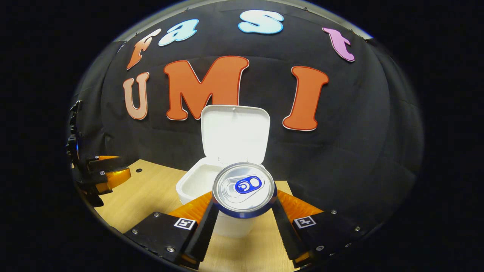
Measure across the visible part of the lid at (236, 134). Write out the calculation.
Actual size ≈ 19.3 cm
Edge pixels: (201, 133), (268, 135)
Size in pixels = √((268 - 201)² + (135 - 133)²) = 67 px
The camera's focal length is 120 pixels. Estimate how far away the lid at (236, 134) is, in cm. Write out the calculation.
Distance from the camera = focal length · actual size / size in pixels = 120 · 19.3 / 67 = 34.6 cm
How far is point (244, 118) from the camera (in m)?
0.32
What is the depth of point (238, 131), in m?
0.34
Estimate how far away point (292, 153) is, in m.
0.54
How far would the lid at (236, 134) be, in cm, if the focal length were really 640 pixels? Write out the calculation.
Distance from the camera = focal length · actual size / size in pixels = 640 · 19.3 / 67 = 184.4 cm
